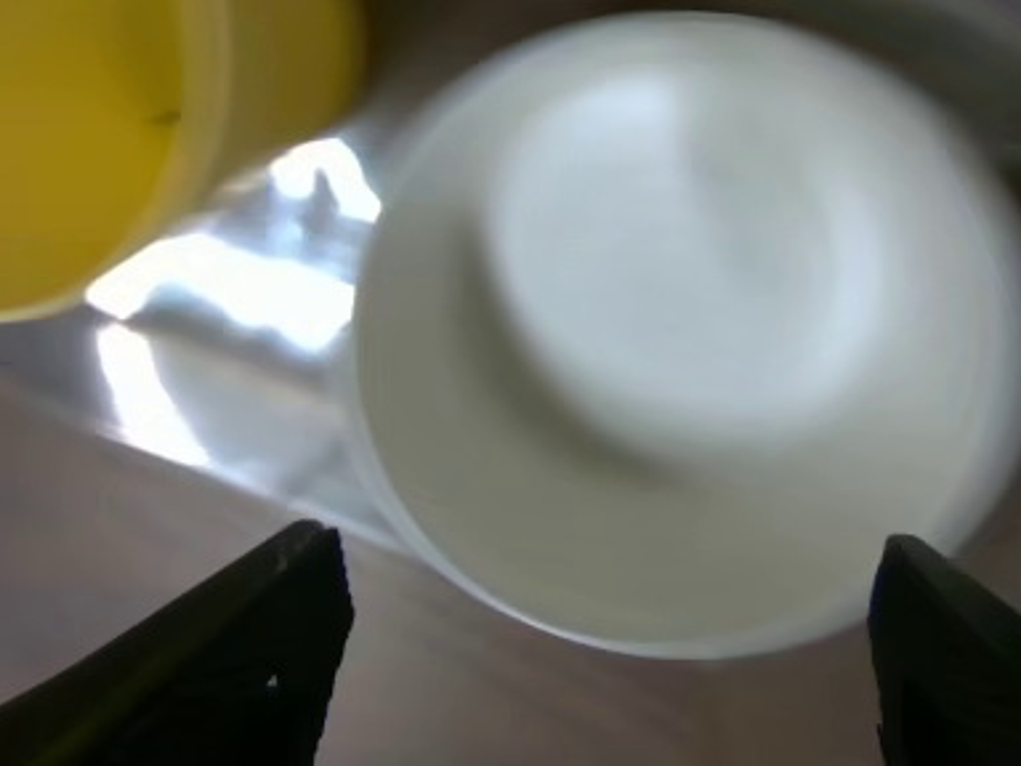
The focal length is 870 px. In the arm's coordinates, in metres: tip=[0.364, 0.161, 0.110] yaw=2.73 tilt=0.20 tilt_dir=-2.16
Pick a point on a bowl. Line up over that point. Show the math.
Bowl: pixel (687, 328)
Spot straight below the gripper: (583, 309)
Offset right in the picture ≈ 0.025 m
Offset up in the picture ≈ -0.005 m
Picture right, in the arm's axes = (cos(yaw), sin(yaw)) = (cos(2.73), sin(2.73)) = (-0.916, 0.400)
Picture up, in the arm's axes = (-sin(yaw), cos(yaw)) = (-0.400, -0.916)
Move = offset right × picture right + offset up × picture up = 0.025 × (-0.916, 0.400) + (-0.005) × (-0.400, -0.916) = (-0.021, 0.015) m
Target = tip + move = (0.364, 0.161) + (-0.021, 0.015) = (0.343, 0.176) m
Distance to move = √((-0.021)² + 0.015²) = 0.026 m
Lined up before moving (within 0.02 m)? 0.026 ≥ 0.02, so no
